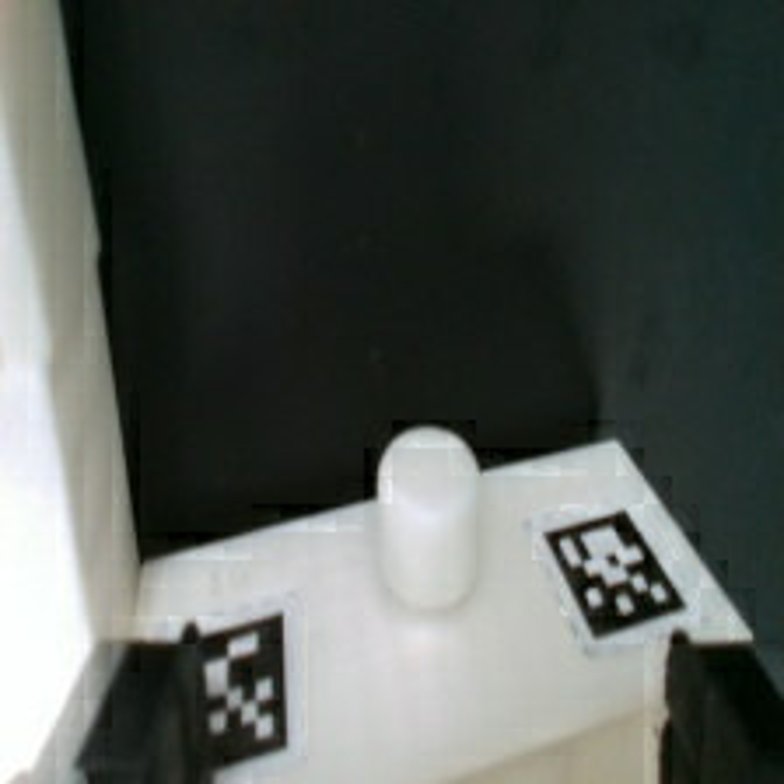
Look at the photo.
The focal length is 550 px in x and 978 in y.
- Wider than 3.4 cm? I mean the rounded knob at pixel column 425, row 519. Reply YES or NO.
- NO.
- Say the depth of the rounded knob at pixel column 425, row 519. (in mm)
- Approx. 90 mm.
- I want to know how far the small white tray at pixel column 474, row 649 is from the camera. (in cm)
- Approx. 9.3 cm.
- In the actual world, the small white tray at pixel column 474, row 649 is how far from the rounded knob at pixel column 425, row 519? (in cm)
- Approx. 1.5 cm.
